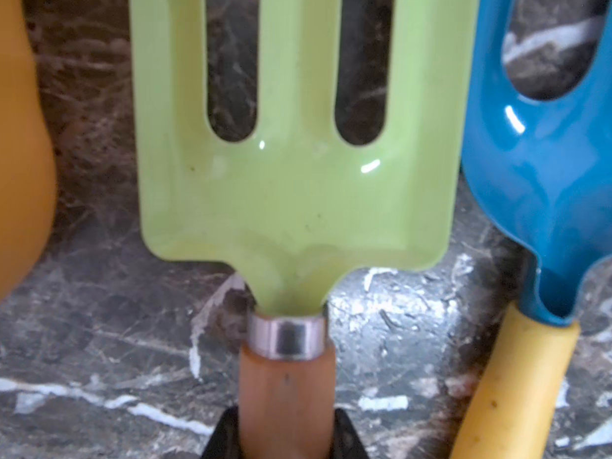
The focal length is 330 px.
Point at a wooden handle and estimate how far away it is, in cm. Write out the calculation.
Location: (287, 390)
Edges: (240, 440), (331, 440)
Apparent size = 331 - 240 = 91 px
Real size ≈ 2.0 cm
Distance from the camera = focal length * real size / apparent size = 330 * 2.0 / 91 = 7.3 cm
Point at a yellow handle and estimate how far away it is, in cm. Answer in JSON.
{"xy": [505, 428], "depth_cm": 10.6}
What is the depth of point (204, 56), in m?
0.072
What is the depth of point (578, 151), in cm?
8.6
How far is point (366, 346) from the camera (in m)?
0.113
